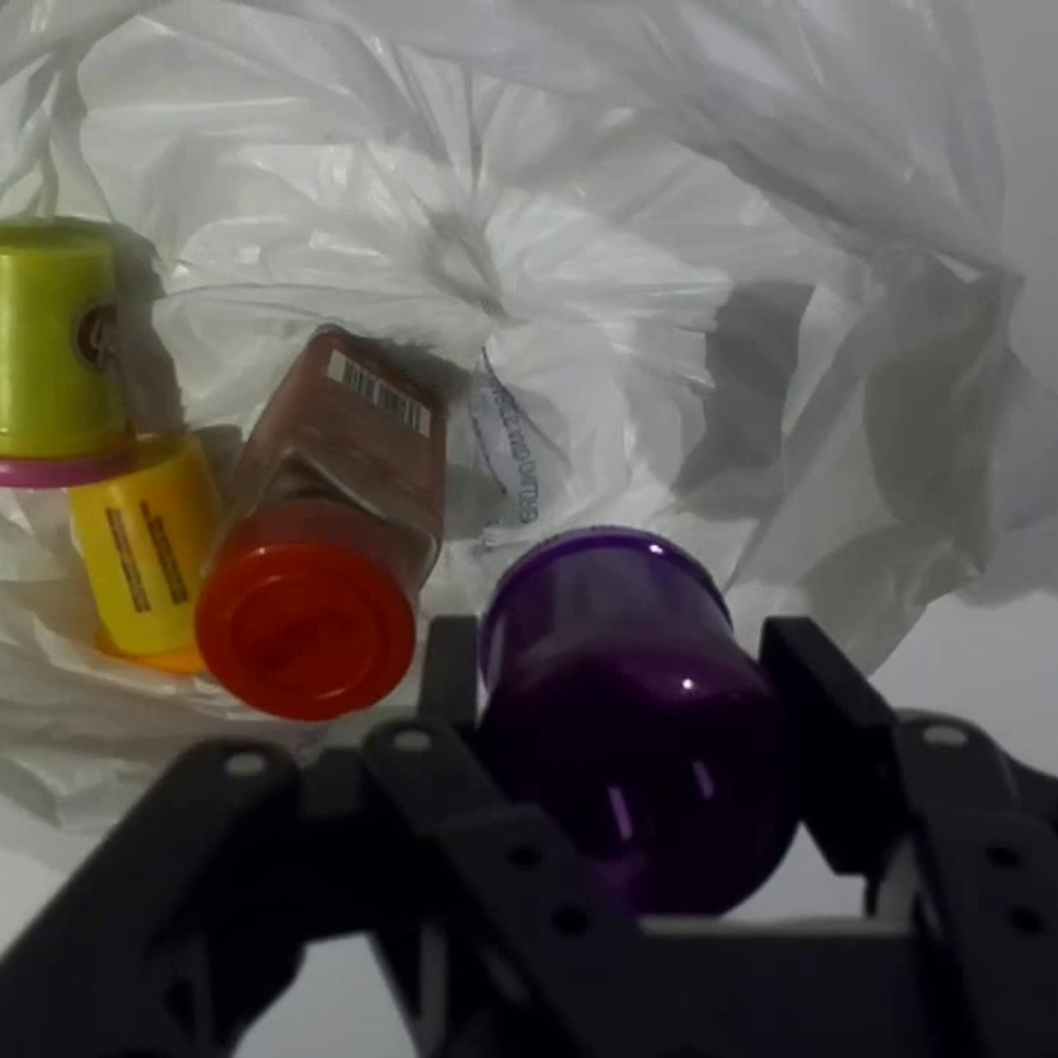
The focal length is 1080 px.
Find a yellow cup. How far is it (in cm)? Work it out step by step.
Position in the image: (144, 512)
Endpoints: (134, 452), (182, 672)
Span in the image = √((182 − 134)² + (672 − 452)²) = 225 px
Real span ≈ 6.0 cm
Depth = focal length × real span / span in the image = 1080 × 6.0 / 225 = 28.8 cm
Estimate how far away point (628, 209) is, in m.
0.267
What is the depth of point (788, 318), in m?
0.276
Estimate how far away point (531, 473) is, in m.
0.301
